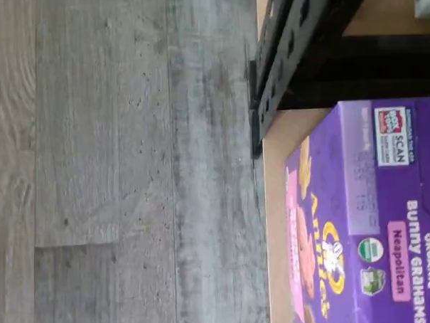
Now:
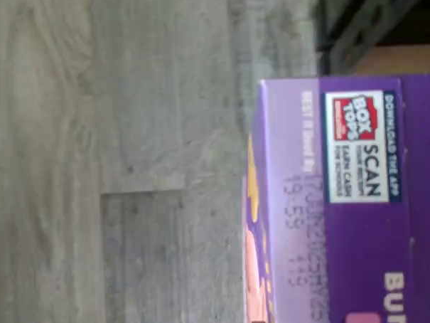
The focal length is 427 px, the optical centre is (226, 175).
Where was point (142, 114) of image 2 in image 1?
[80, 168]
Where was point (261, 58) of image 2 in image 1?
[198, 115]
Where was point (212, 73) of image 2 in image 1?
[150, 129]
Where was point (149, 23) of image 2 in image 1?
[92, 82]
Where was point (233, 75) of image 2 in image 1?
[171, 131]
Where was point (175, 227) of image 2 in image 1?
[107, 281]
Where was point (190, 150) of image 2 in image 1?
[126, 203]
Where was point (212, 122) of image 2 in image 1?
[149, 176]
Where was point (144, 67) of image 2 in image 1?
[85, 123]
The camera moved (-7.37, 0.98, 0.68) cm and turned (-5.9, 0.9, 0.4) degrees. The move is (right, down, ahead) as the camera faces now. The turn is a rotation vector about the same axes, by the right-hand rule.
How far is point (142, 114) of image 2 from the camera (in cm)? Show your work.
Same point in image 1: (80, 168)
Lens distortion: small
Corrected for the turn = (80, 168) rotated by (5.9, -0.9, -0.4) degrees = (71, 125)
Shift in x = 71 - 142 = -71 px
Pixels from centre = 71 - 226 = -155 px
Depth = (focal length × move right - pixels from centre × move ahead) / shift = (427 × (-7.37) - (-155) × 0.68) / (-71) = (-3146.99 - (-105.4)) / (-71) = -3041.59 / (-71) = 42.8 cm
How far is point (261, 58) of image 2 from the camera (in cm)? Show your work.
Same point in image 1: (198, 115)
Lens distortion: small
Corrected for the turn = (198, 115) rotated by (5.9, -0.9, -0.4) degrees = (190, 69)
Shift in x = 190 - 261 = -71 px
Pixels from centre = 190 - 226 = -36 px
Depth = (focal length × move right - pixels from centre × move ahead) / shift = (427 × (-7.37) - (-36) × 0.68) / (-71) = (-3146.99 - (-24.48)) / (-71) = -3122.51 / (-71) = 44.0 cm
